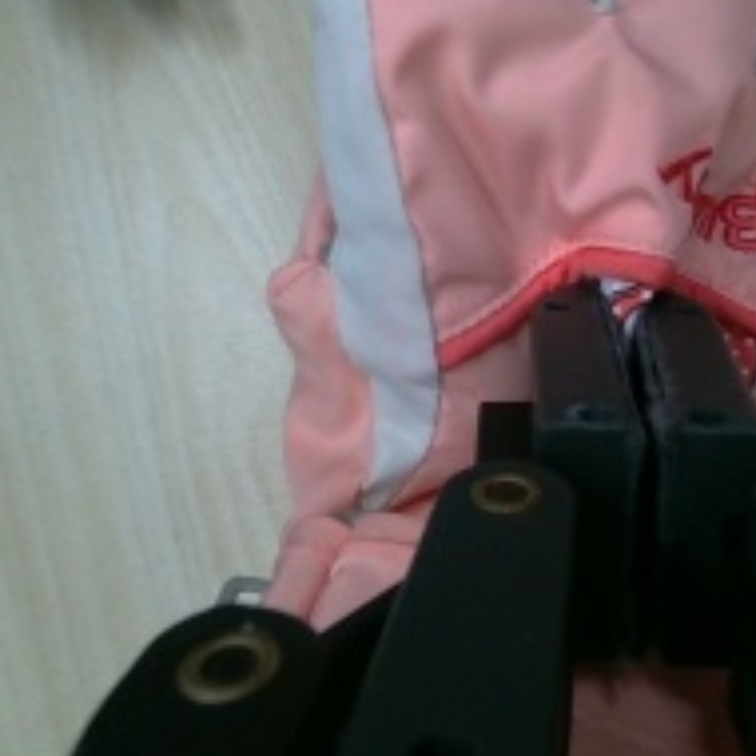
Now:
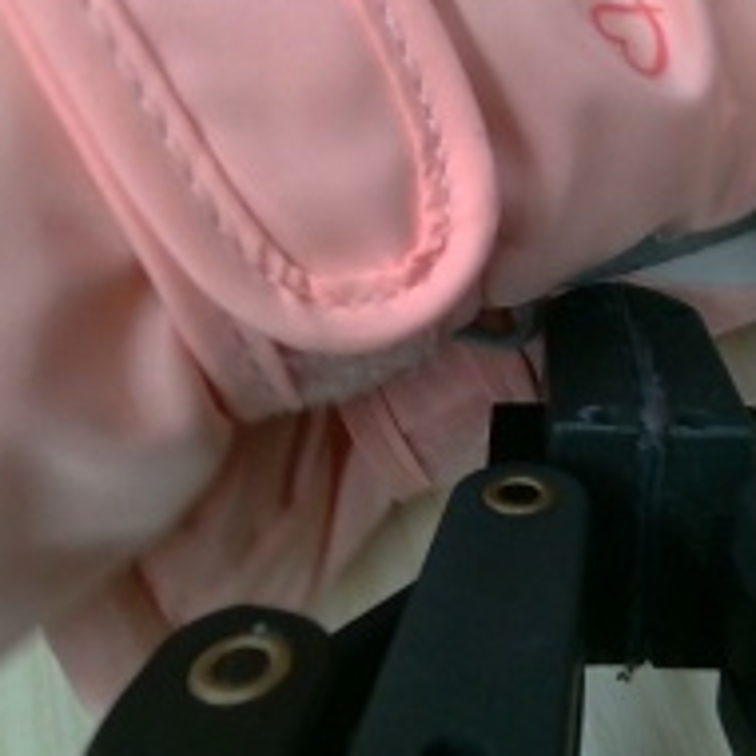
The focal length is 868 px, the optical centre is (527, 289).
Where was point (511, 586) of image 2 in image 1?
on the gripper
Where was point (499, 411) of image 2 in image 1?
on the gripper
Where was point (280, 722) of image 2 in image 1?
on the gripper
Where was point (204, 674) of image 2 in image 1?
on the gripper
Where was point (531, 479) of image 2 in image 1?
on the gripper
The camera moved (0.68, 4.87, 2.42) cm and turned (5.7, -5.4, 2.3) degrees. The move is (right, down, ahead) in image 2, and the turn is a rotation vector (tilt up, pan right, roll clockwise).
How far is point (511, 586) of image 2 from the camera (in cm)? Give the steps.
In image 1: it moves with the camera, so can't triangulate
Depth: about 6.0 cm
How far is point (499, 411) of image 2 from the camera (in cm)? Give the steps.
In image 1: it moves with the camera, so can't triangulate
Depth: about 9.0 cm
